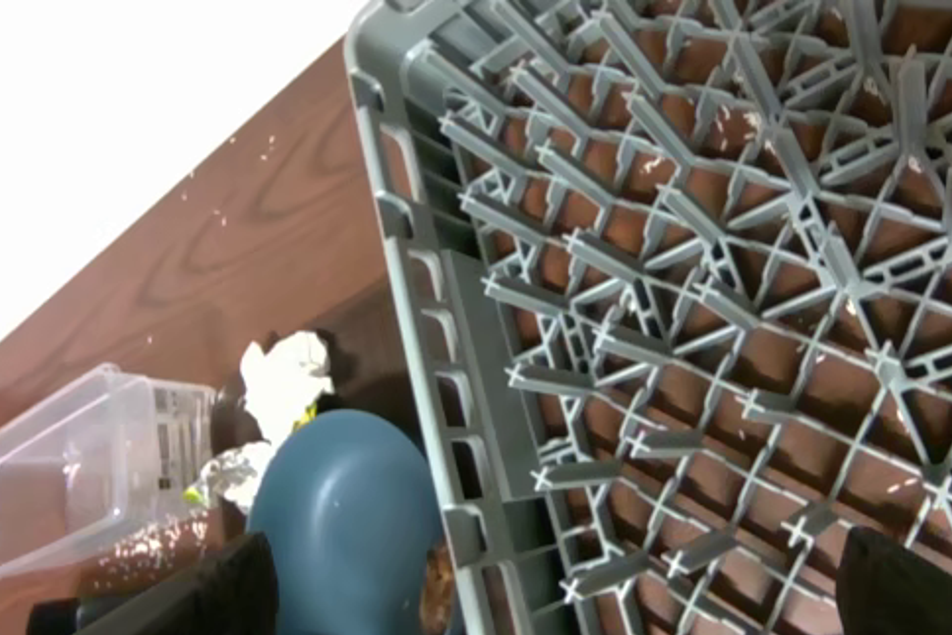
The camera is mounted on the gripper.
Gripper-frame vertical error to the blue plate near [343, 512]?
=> 246 millimeters down
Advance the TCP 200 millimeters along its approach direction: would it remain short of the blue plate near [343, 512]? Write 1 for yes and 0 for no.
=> 1
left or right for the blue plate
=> left
